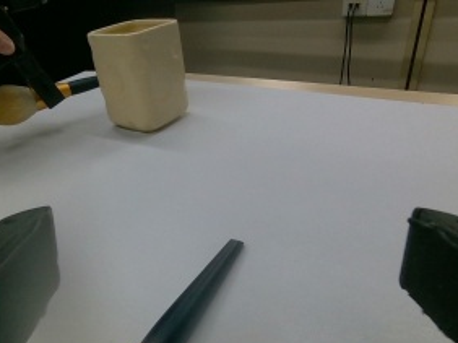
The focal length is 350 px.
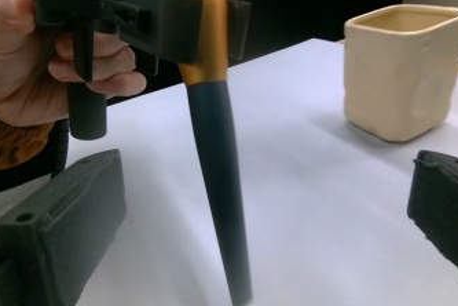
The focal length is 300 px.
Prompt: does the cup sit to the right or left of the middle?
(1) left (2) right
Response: 2

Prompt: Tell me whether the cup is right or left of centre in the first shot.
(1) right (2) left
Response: 2

